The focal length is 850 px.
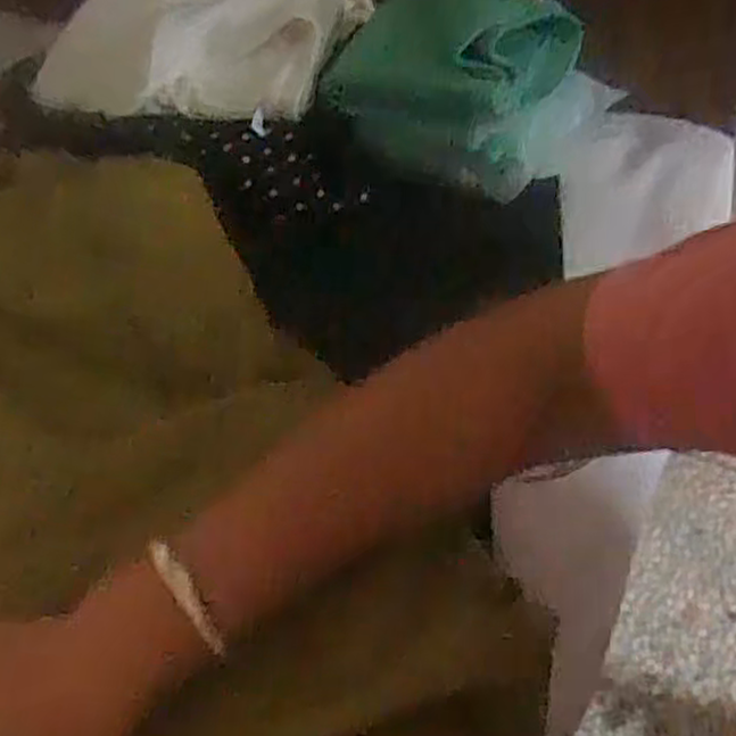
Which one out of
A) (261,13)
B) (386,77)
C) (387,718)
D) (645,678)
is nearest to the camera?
(387,718)

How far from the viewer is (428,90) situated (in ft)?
1.85

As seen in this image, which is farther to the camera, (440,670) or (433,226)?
(433,226)

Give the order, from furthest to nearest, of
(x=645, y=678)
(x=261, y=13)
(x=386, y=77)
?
(x=645, y=678) → (x=261, y=13) → (x=386, y=77)

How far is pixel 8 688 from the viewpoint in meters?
0.36

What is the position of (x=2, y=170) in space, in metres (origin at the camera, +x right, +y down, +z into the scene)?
(-0.248, -0.135, 0.580)

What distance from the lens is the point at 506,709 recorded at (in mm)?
354

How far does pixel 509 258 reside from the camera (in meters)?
0.62

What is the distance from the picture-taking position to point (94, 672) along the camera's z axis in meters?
0.36

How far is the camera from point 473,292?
63.7 cm

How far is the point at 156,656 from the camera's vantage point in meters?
0.36

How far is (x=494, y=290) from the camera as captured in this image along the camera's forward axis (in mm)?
634

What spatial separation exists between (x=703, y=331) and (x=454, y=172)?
31.8 cm

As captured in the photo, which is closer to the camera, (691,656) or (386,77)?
(386,77)

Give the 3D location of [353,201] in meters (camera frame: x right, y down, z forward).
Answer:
(-0.010, -0.120, 0.604)

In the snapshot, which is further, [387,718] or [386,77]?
[386,77]

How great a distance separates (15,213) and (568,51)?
0.39 m

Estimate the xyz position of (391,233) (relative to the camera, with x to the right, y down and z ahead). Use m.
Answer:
(0.018, -0.099, 0.616)

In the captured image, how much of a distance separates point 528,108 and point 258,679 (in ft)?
1.28

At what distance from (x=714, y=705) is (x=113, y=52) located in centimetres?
86.1

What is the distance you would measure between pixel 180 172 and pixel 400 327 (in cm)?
19.7

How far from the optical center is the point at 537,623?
0.37 meters

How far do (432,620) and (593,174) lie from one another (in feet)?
1.23
